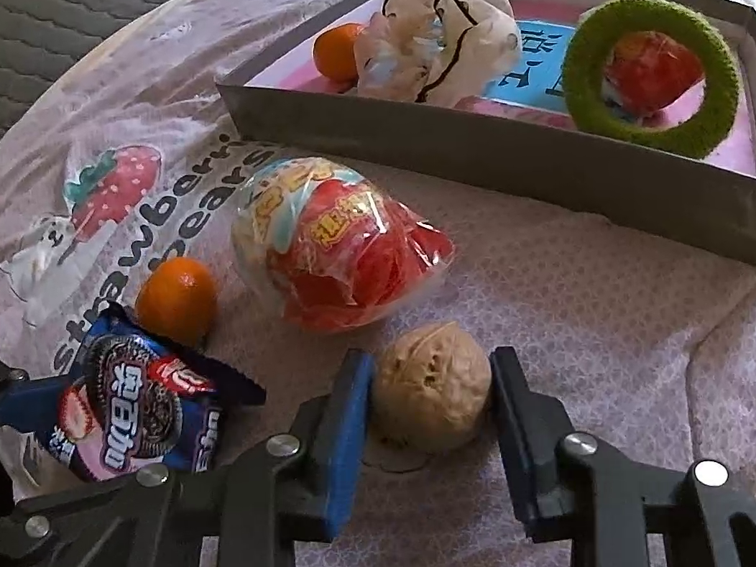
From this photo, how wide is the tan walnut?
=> 2.9 cm.
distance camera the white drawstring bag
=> 20.7 cm.
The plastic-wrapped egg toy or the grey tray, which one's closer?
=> The plastic-wrapped egg toy.
